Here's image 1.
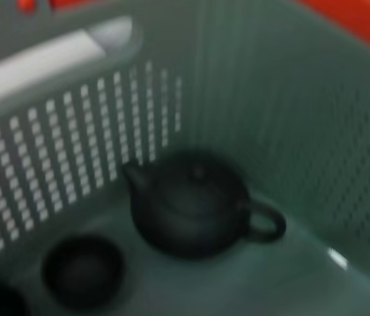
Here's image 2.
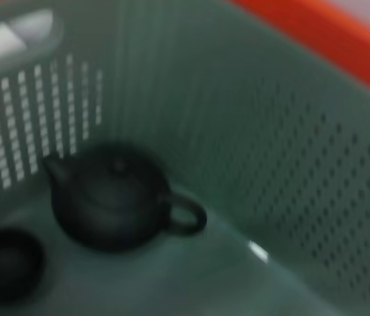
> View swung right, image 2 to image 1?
no
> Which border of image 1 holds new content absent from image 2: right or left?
left
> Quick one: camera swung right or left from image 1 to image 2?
right
